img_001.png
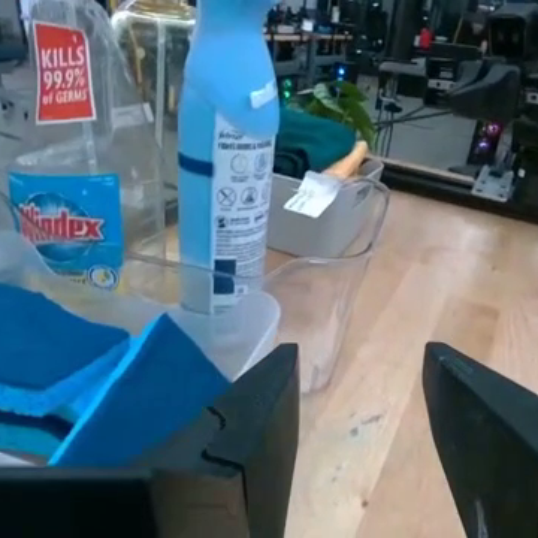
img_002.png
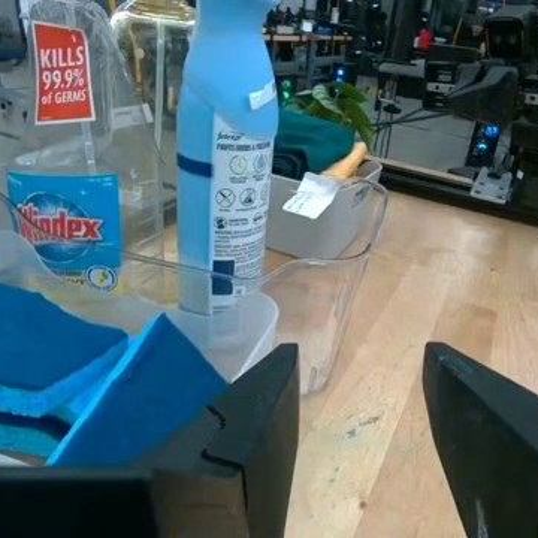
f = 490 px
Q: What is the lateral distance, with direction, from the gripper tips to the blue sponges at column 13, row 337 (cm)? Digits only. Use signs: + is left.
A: 15.4
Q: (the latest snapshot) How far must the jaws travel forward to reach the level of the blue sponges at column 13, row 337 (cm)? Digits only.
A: 10.9
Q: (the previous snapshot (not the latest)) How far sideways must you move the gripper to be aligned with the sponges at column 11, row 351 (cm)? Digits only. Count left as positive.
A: 15.0
